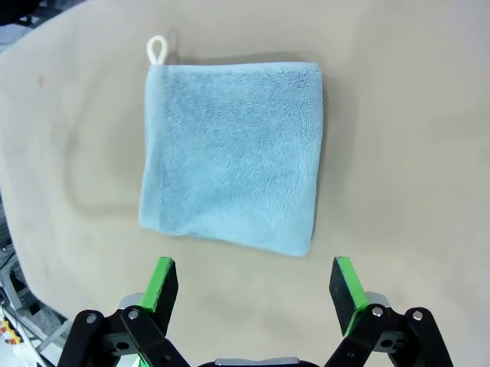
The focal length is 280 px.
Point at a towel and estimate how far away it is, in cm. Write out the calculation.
Pixel: (233, 154)
Opposite edges: (212, 239), (242, 64)
Size in the image = √((242 − 212)² + (239 − 64)²) = 178 px
Physical size ≈ 17.7 cm
Depth = focal length × physical size / size in the image = 280 × 17.7 / 178 = 27.8 cm
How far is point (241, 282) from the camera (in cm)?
31.1
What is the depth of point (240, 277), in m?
0.309
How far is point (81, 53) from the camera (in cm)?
29.4
